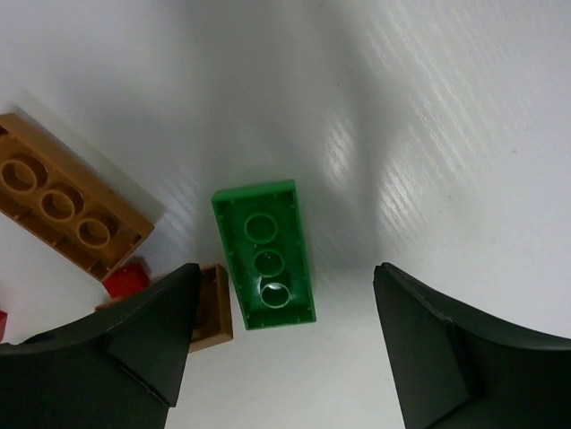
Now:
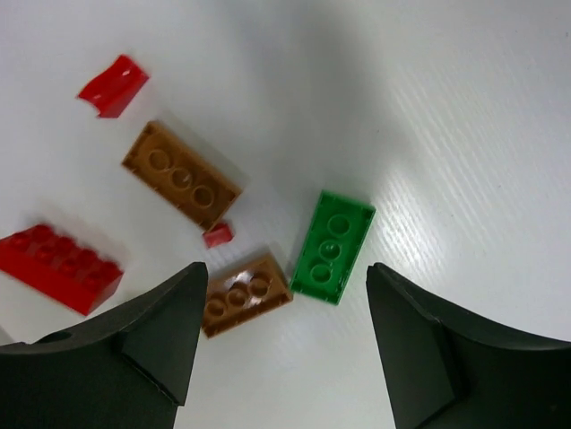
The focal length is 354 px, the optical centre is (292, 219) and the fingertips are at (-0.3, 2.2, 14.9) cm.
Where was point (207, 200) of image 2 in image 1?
[100, 239]
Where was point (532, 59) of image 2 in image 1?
out of view
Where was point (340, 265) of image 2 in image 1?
[295, 274]
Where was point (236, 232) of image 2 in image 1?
[154, 273]
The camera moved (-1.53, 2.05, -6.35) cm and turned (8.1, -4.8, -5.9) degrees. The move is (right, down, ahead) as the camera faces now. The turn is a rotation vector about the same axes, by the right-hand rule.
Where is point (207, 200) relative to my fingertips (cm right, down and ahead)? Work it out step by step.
Match in image 1: (100, 239)
Lens distortion: small
Corrected for the turn = (100, 239) rotated by (-8.1, 4.8, 5.9) degrees = (131, 270)
Disparity in x = 131 - 207 = -76 px
Pixels from centre = 131 - 292 = -161 px
Depth = (focal length · move right - pixels from centre · move ahead) / disparity = (354 · (-1.53) - (-161) · (-6.35)) / (-76) = (-541.62 - 1022.35) / (-76) = -1563.97 / (-76) = 20.6 cm
Right of the camera = (x - centre x) · depth / focal length = (207 - 292) · 20.6 / 354 = -4.9 cm
Down from the camera = (y - centre y) · depth / focal length = (200 - 219) · 20.6 / 354 = -1.1 cm
From the fingertips = (right, down, depth) - fingertips = (-4.9, -1.1, 20.6) - (-0.3, 2.2, 14.9) = (-4.6, -3.3, 5.7) cm
Between the fingers? no
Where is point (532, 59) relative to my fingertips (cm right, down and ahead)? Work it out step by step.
Match in image 1: out of view, so can't triangulate
Depth ≈ 17.7 cm
Right of the camera ≈ 12.2 cm
Down from the camera ≈ -8.1 cm
From the fingertips = (right, down, depth) - fingertips = (12.2, -8.1, 17.7) - (-0.3, 2.2, 14.9) = (12.5, -10.3, 2.8) cm
Between the fingers? no
